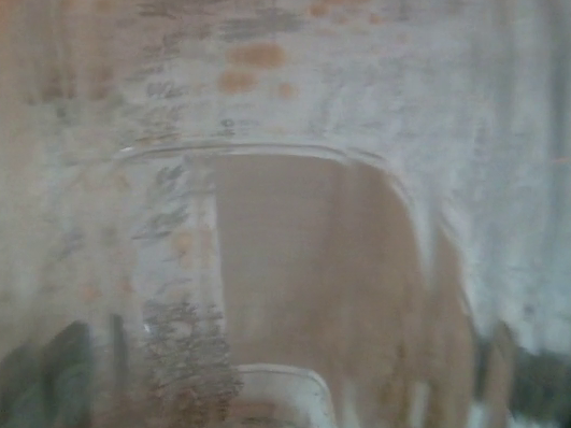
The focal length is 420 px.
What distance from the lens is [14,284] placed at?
0.21m

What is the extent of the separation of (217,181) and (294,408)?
0.12m

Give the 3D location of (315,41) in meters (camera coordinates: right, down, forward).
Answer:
(0.025, -0.141, 0.338)

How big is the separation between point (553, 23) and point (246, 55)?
10.85 inches

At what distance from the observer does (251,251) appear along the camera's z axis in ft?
0.70

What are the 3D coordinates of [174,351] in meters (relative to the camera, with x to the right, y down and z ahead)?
(-0.045, 0.056, 0.172)

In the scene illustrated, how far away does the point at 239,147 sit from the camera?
0.25 metres

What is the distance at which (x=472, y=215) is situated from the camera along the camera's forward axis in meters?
0.25

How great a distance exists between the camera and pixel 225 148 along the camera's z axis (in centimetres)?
25.1

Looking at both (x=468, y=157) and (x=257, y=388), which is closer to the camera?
(x=257, y=388)

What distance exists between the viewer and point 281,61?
1.037 ft

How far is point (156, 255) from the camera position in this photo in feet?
0.66

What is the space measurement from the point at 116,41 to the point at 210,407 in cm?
29.3

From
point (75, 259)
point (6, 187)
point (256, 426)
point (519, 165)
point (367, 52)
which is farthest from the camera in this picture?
point (367, 52)

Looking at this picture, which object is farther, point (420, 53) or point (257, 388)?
point (420, 53)

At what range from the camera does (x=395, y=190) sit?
24.8 cm

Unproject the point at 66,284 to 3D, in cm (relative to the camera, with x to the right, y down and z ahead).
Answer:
(-10.8, 3.5, 20.2)

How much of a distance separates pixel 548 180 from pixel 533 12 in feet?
0.73

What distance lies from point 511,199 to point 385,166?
0.08m

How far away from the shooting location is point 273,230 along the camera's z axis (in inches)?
8.76

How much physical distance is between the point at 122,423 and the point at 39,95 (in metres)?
0.23

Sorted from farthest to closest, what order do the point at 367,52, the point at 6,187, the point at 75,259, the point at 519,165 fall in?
the point at 367,52 > the point at 519,165 > the point at 6,187 > the point at 75,259
